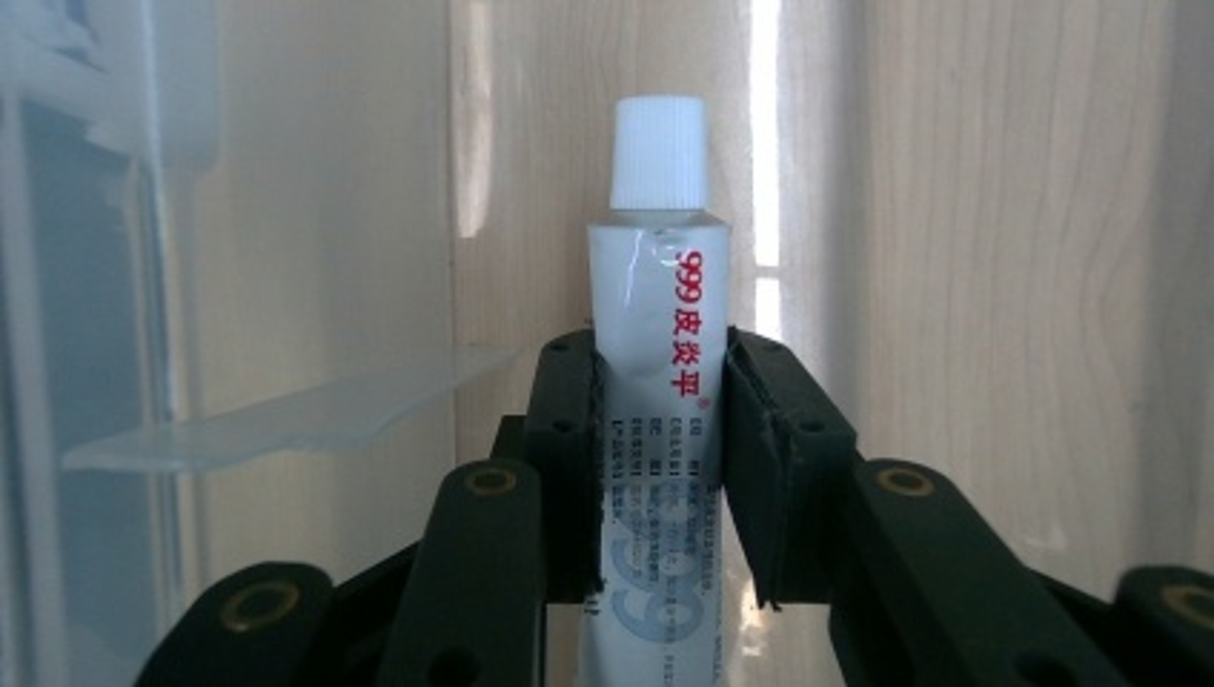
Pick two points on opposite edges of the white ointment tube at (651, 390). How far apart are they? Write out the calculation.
Physical size ≈ 1.8 cm
Edges: (605, 390), (720, 392)
Apparent size = √((720 − 605)² + (392 − 390)²) = 115 px
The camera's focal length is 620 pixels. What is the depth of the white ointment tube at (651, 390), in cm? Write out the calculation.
Distance from the camera = focal length × physical size ÷ apparent size = 620 × 1.8 ÷ 115 = 9.7 cm
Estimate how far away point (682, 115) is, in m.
0.095
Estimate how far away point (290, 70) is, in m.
0.153
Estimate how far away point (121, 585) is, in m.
0.163
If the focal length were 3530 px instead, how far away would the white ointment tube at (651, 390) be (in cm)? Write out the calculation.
Distance from the camera = focal length × physical size ÷ apparent size = 3530 × 1.8 ÷ 115 = 55.3 cm
